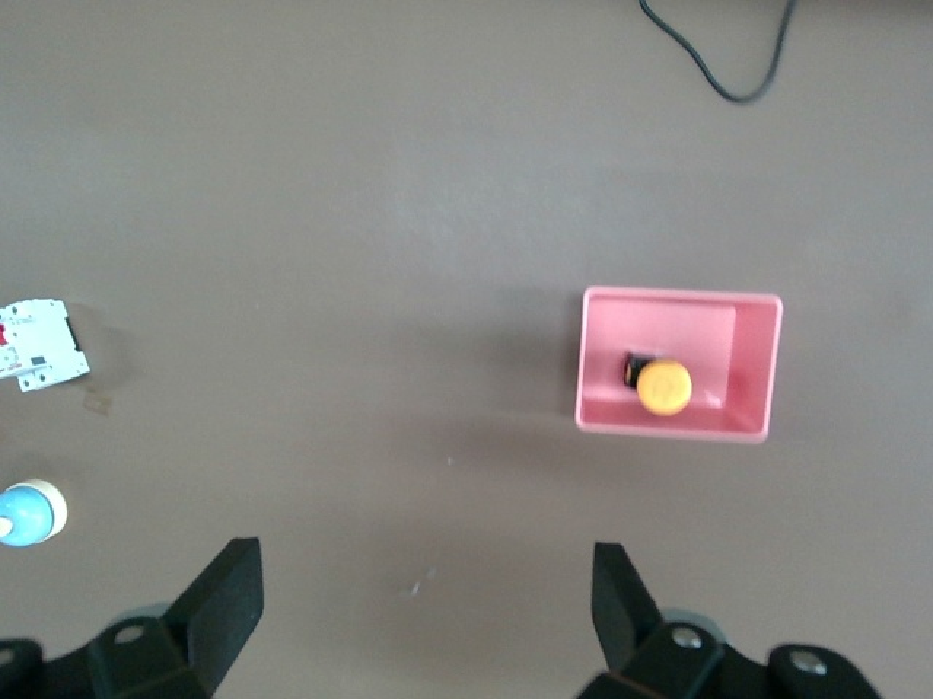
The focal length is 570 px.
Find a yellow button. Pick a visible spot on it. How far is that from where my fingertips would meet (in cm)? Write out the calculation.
Where the fingertips would meet: pixel (433, 556), depth ≈ 16.4 cm
Yellow button: pixel (665, 386), depth ≈ 41.6 cm
Ahead = object depth - fingertip depth = 41.6 - 16.4 = 25.2 cm
Right of the fingertips ≈ 15.5 cm
Down from the fingertips ≈ -3.4 cm
Total distance = √(ahead² + right² + down²) = √(25.2² + 15.5² + (-3.4)²) = 29.8 cm
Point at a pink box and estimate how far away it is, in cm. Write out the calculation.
Pixel: (723, 335)
Opposite edges: (580, 357), (774, 369)
Apparent span = √((774 - 580)² + (369 - 357)²) = 194 px
Real span ≈ 15.2 cm
Distance = focal length · real span / apparent span = 570 · 15.2 / 194 = 44.7 cm
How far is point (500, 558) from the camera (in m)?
0.53
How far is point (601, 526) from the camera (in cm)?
52.0
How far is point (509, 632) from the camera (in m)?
0.54
